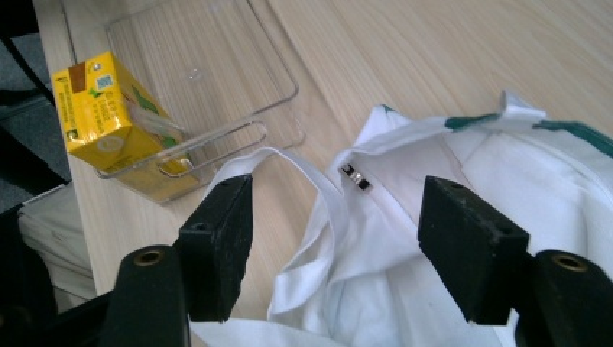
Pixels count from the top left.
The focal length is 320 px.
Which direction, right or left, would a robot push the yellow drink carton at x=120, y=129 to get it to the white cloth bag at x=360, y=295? Right.
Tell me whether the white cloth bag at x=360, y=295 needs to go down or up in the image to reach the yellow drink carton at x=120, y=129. Up.
